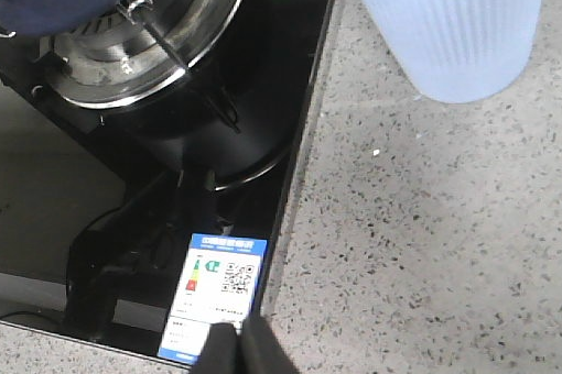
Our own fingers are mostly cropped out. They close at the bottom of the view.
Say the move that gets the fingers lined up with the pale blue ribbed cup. right 8.0 centimetres, up 6.7 centimetres
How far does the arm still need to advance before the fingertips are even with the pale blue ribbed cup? 11.2 centimetres
